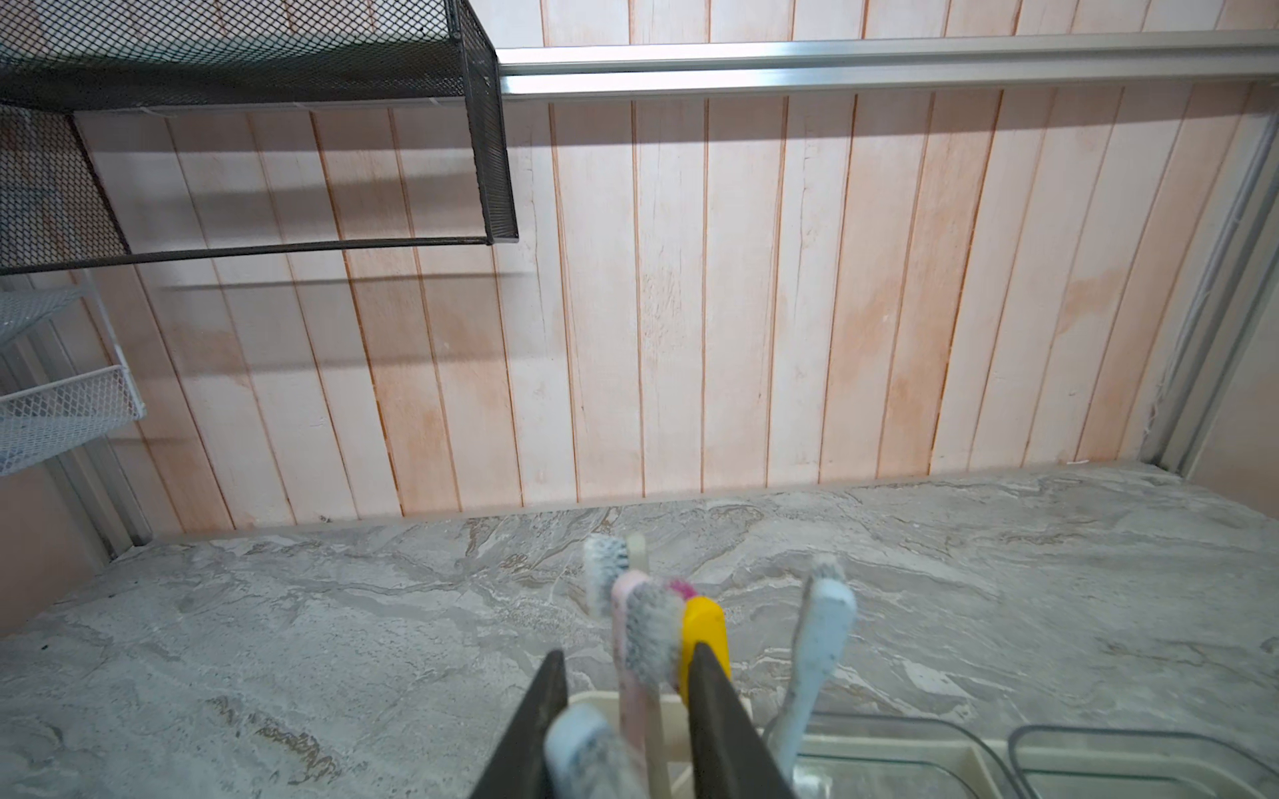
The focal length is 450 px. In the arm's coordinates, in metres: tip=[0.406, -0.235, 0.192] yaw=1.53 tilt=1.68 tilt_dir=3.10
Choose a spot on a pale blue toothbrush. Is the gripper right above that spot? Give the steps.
Pale blue toothbrush: pixel (585, 751)
Where the gripper would land: (628, 662)
Error right in the picture ~ -0.006 m
Error up in the picture ~ -0.026 m
Picture right, in the arm's axes = (cos(yaw), sin(yaw)) = (cos(1.53), sin(1.53)) = (0.041, 0.999)
Picture up, in the arm's axes = (-sin(yaw), cos(yaw)) = (-0.999, 0.041)
Move = error right * picture right + error up * picture up = -0.006 * (0.041, 0.999) + (-0.026) * (-0.999, 0.041) = (0.026, -0.007) m
Goal = tip + move = (0.406, -0.235) + (0.026, -0.007) = (0.432, -0.242) m
Length of the move = sqrt(0.026**2 + (-0.007)**2) = 0.027 m
Lined up (within 0.02 m)? 0.027 >= 0.02, so no
